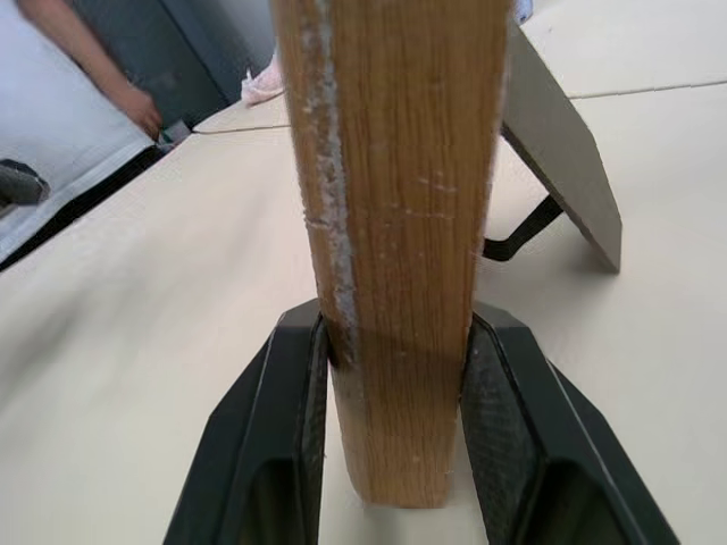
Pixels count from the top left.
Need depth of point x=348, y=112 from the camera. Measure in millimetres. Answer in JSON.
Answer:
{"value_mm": 61}
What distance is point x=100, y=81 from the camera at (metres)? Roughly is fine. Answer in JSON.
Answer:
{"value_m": 0.86}
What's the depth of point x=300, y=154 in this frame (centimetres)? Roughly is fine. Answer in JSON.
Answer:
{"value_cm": 7}
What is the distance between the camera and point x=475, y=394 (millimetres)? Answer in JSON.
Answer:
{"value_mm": 81}
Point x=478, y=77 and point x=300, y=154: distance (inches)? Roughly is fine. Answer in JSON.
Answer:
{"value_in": 1}
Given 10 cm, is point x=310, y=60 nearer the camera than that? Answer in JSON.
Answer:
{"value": true}
